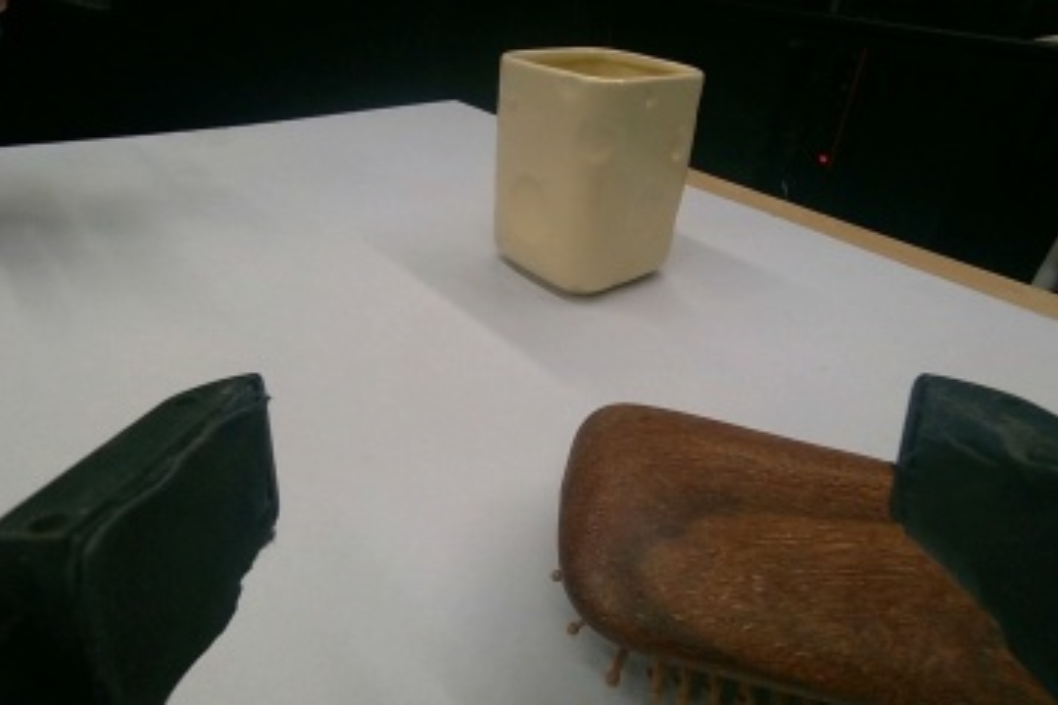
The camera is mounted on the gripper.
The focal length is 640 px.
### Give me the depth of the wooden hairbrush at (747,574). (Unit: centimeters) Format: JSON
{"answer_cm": 14.6}

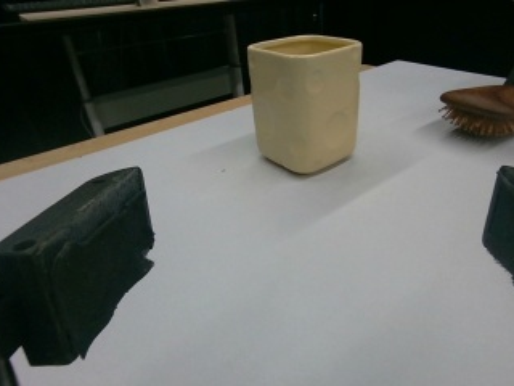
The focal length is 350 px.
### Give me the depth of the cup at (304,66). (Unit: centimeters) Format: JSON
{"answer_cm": 27.1}

